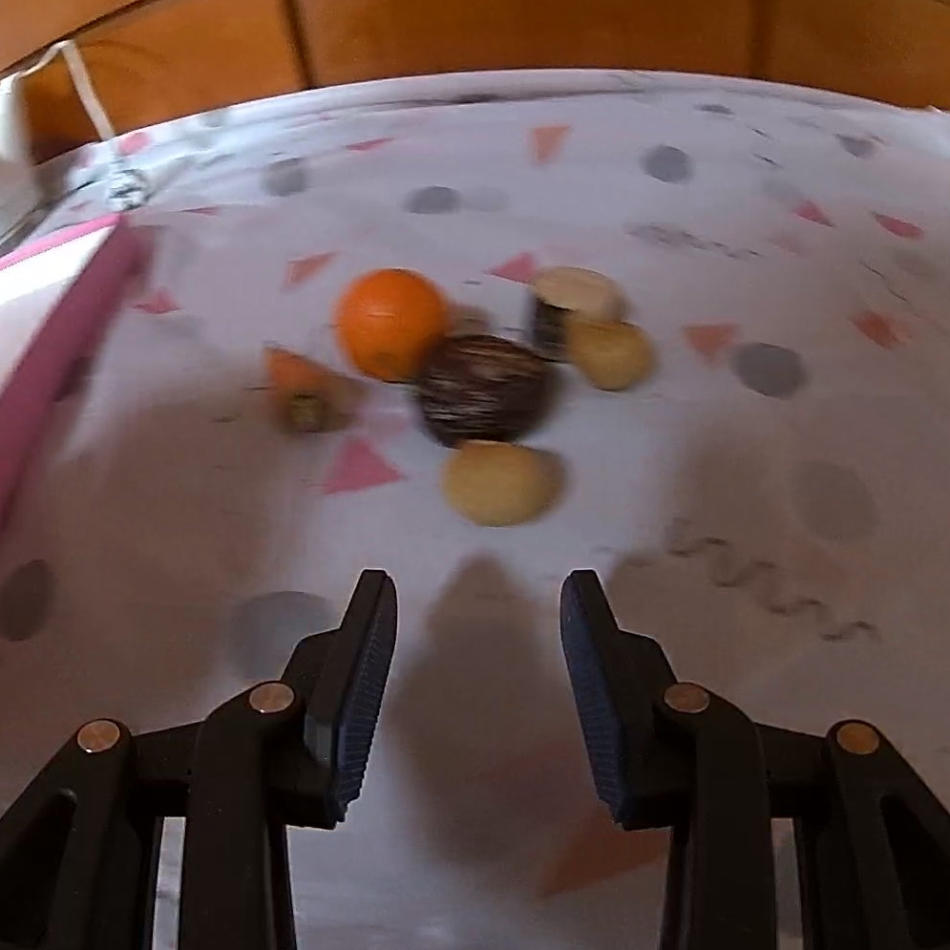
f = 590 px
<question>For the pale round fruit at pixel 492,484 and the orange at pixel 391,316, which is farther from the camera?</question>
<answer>orange</answer>
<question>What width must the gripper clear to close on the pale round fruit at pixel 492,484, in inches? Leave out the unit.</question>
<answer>0.9</answer>
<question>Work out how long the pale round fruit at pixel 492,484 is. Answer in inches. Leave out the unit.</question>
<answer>1.3</answer>
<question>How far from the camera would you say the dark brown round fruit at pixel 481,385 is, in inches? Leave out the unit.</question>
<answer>7.1</answer>
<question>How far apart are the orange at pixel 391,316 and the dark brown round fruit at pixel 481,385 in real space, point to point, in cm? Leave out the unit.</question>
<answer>4.2</answer>
